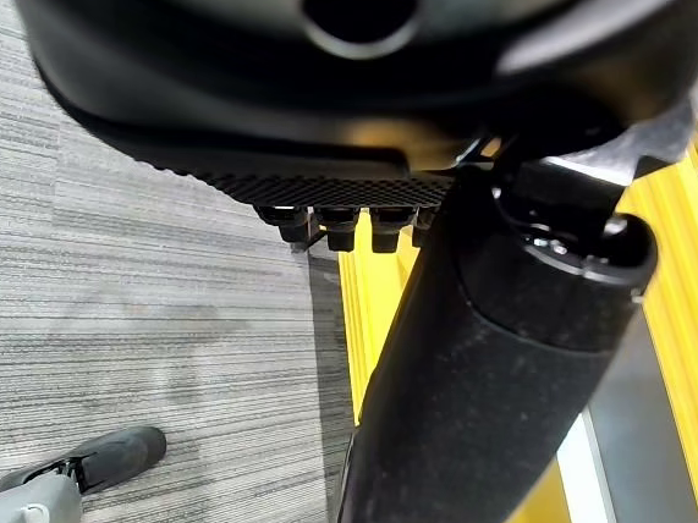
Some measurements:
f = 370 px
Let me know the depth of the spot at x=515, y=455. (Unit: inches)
about 3.1 inches
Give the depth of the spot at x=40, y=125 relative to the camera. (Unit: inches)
about 24.0 inches
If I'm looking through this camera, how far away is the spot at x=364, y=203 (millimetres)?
about 95 millimetres
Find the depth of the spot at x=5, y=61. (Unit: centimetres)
about 61.1 centimetres
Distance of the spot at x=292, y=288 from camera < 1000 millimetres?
yes
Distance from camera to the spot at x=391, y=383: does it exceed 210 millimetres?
no
